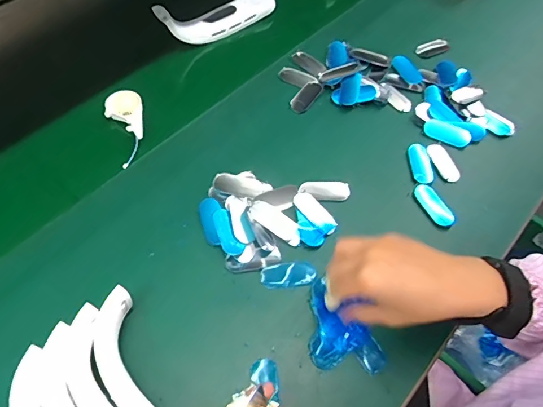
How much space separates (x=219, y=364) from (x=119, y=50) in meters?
2.21

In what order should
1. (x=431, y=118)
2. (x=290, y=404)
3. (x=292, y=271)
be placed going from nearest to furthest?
(x=290, y=404)
(x=292, y=271)
(x=431, y=118)

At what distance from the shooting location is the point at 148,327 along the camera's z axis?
0.42 m

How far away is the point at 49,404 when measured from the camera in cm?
33.8

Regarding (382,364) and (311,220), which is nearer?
(382,364)

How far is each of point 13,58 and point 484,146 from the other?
2.27 metres

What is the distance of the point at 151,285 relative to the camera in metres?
0.44

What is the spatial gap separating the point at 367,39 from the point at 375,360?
1.644 ft

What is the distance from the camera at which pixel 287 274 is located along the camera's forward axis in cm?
44.6

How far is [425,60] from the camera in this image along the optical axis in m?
0.63

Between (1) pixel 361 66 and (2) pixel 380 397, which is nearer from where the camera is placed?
(2) pixel 380 397

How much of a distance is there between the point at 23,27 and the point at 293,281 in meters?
2.23

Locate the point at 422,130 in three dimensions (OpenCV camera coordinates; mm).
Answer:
(195, -94, 553)

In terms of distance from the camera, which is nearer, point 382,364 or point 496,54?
point 382,364

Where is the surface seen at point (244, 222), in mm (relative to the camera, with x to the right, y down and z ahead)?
(-30, 21, 472)

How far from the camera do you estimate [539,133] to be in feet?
1.82

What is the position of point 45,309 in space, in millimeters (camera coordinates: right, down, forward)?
(-229, 107, 435)

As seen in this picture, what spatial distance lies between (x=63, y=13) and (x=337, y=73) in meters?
2.02

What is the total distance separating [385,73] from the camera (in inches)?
23.71

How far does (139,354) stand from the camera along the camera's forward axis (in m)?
0.40

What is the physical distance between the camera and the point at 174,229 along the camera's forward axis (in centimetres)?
46.9

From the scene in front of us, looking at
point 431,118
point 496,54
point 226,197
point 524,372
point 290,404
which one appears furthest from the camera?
point 496,54

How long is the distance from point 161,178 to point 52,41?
208.7 centimetres
